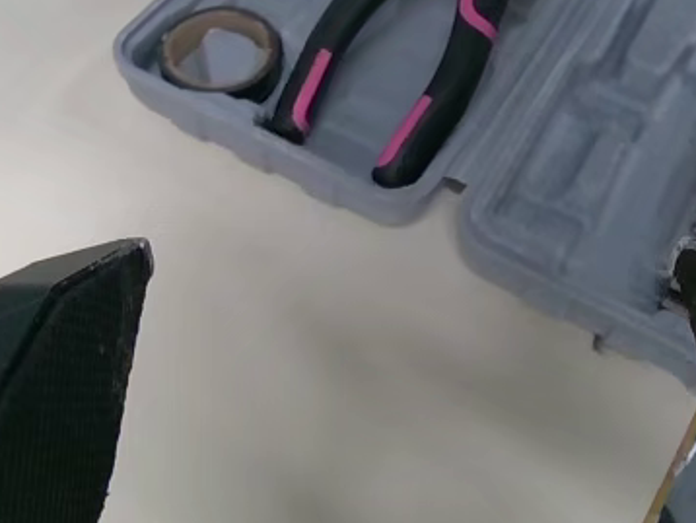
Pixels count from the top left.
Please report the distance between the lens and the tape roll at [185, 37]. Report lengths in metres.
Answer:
0.272 metres
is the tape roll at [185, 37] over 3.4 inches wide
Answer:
no
